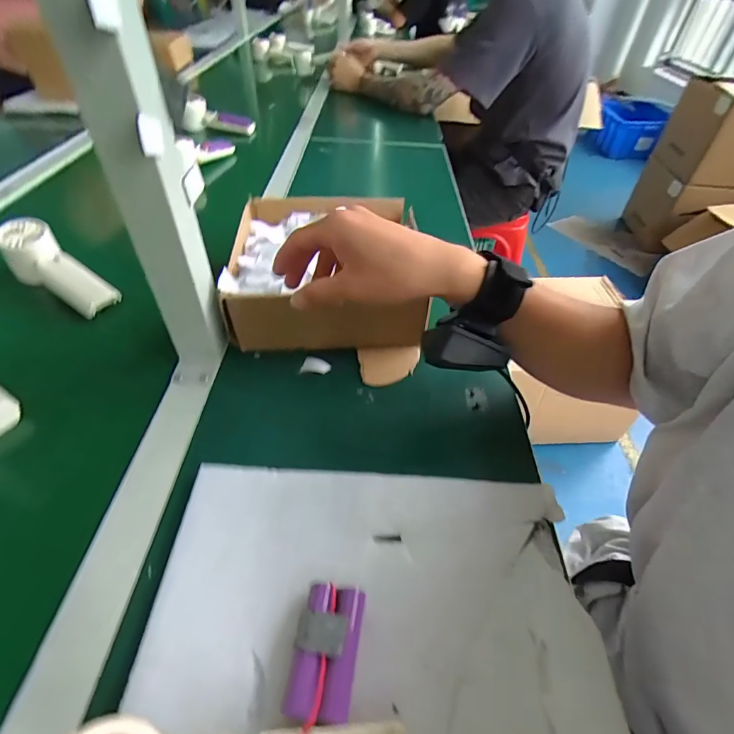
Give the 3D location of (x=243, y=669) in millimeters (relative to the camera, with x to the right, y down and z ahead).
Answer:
(-71, 175, 230)

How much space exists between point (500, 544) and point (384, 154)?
90.7cm

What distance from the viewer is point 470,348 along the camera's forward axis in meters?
0.307

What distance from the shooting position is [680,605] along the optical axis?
25.6cm

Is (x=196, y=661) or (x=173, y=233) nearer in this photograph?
(x=196, y=661)

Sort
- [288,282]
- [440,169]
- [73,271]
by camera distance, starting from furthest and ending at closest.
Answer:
[440,169] → [73,271] → [288,282]

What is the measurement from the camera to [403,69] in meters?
1.360

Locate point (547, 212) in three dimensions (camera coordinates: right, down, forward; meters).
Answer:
(0.575, -0.492, 1.327)

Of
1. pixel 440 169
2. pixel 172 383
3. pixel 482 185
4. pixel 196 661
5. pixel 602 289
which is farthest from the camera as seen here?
pixel 602 289

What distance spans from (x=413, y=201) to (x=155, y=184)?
36.45 inches

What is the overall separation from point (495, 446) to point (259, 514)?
0.223 m

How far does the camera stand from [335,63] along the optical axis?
120.3 centimetres

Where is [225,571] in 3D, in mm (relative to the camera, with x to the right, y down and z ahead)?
(-94, 135, 264)

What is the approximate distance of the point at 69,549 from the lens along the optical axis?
1.745ft

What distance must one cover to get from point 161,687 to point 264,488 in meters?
0.125

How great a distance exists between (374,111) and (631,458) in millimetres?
1243

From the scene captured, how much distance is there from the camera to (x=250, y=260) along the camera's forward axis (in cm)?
43.8

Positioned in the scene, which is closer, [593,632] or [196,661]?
[196,661]

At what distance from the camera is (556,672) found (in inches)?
9.40

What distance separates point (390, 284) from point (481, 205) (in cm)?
111.5

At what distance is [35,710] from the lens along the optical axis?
221mm

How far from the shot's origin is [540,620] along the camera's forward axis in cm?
25.8
